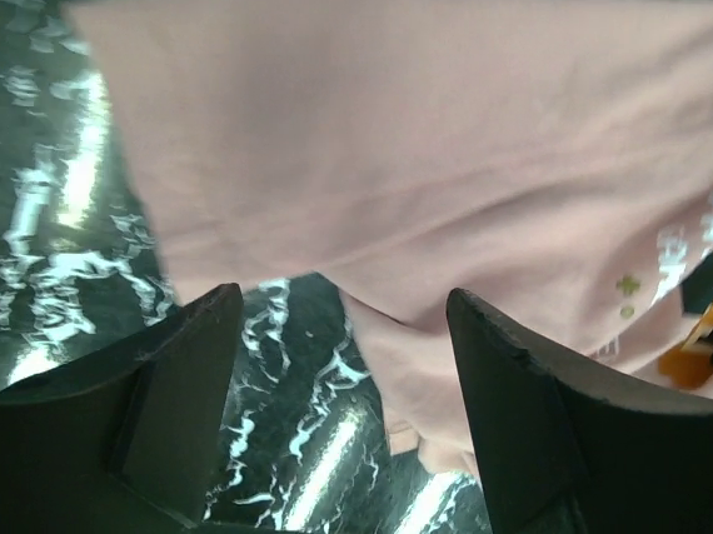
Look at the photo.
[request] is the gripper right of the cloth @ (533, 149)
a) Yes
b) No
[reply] b) No
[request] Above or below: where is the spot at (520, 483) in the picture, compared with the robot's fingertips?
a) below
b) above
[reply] a) below
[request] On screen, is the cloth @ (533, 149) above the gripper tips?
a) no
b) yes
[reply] b) yes
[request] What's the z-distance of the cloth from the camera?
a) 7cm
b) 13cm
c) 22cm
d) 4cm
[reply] c) 22cm
